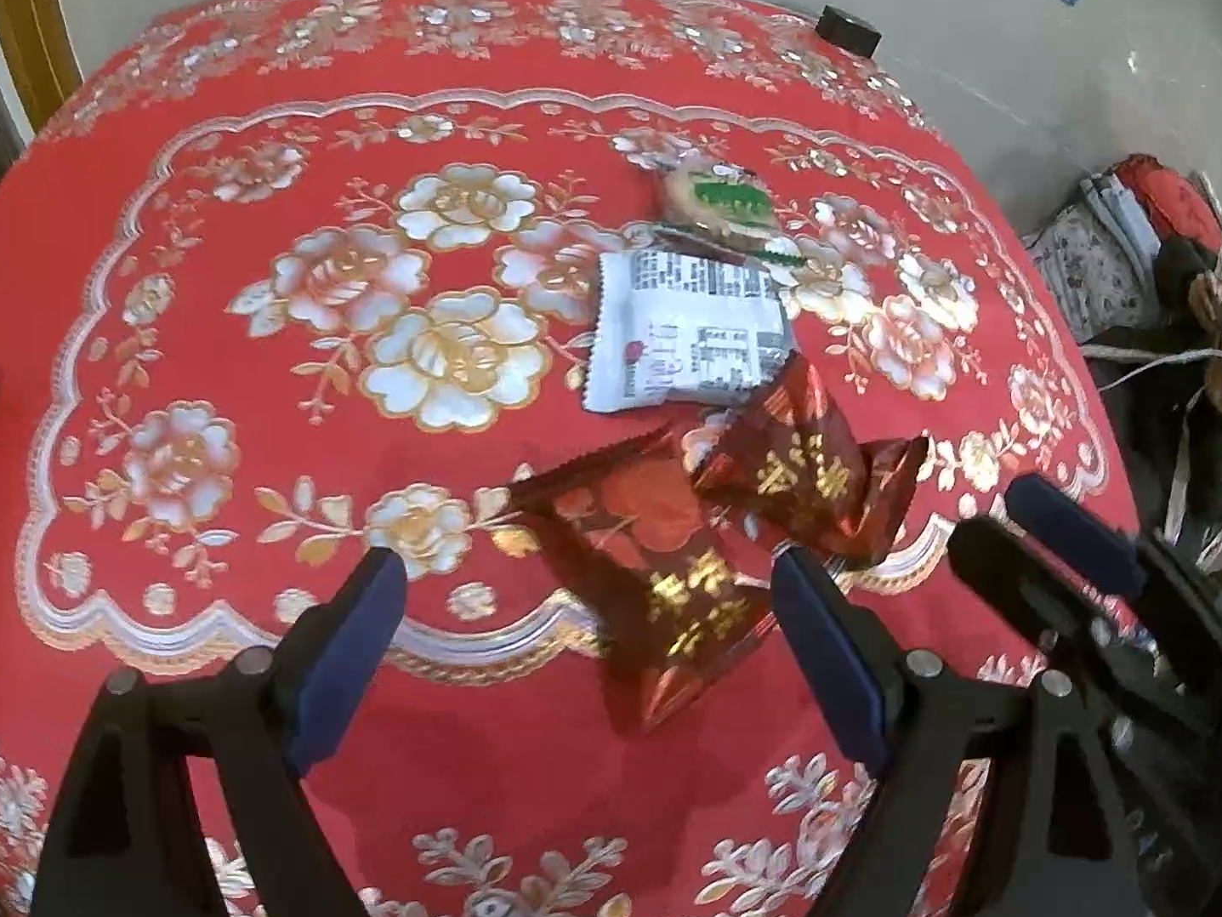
Which of the green-and-cream packet at x=723, y=200 or the small black block at x=848, y=30 would a wiper moving downward from the image's top border reach sooner? -> the small black block
If someone viewed this photo upside down, would the white printed packet at x=689, y=336 look higher than the small black block at x=848, y=30 to them? -> yes
